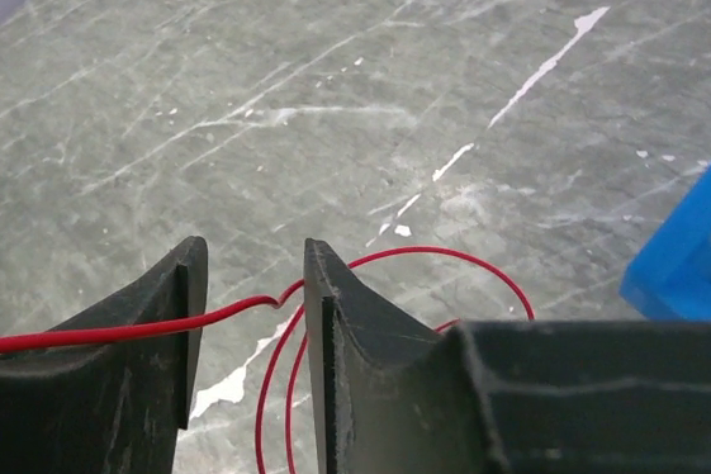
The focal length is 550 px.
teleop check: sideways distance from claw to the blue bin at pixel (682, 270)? 14.3 centimeters right.
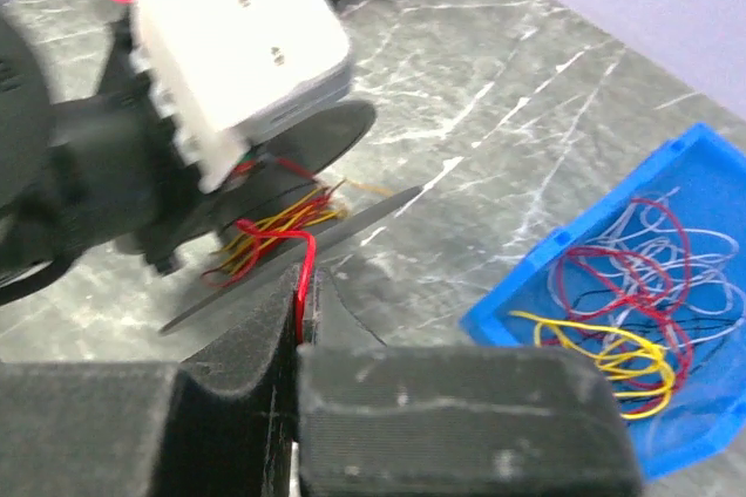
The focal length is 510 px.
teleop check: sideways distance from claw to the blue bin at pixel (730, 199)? 32.4 centimeters right.
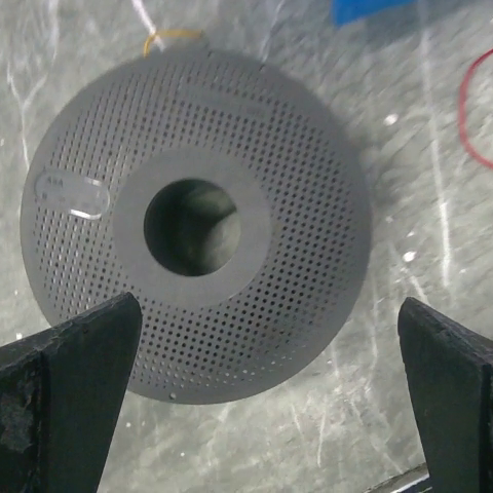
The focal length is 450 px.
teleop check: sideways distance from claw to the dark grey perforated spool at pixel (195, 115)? 4.5 centimeters left.
